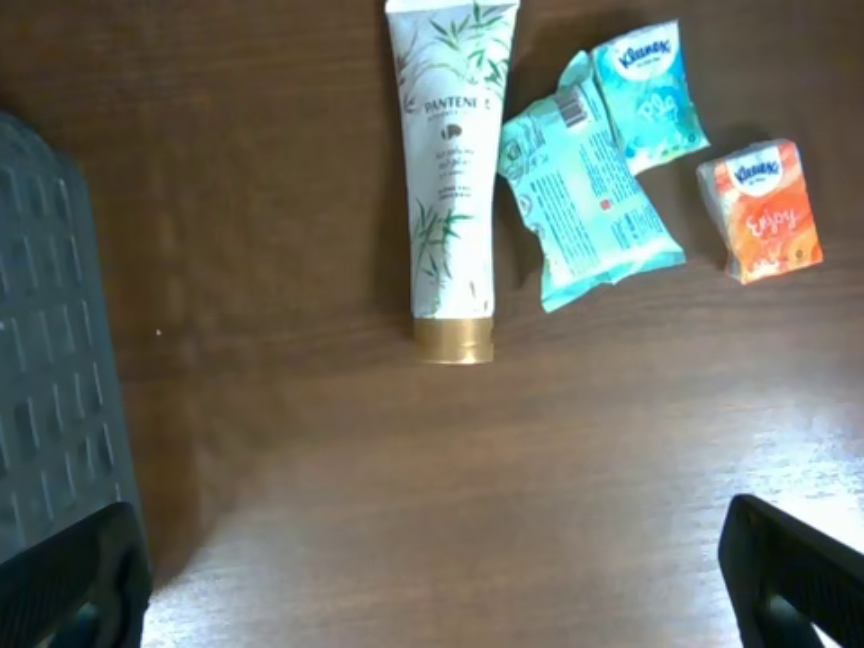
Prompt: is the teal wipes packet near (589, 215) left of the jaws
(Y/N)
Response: N.

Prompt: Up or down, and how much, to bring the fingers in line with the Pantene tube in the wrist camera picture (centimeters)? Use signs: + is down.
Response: -7.5

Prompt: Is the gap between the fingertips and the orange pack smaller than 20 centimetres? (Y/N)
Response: N.

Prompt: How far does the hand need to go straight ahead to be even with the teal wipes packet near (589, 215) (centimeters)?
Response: 25.0

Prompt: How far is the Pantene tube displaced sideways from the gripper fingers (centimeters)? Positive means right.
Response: 0.7

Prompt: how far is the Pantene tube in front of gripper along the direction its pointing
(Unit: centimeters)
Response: 29.5

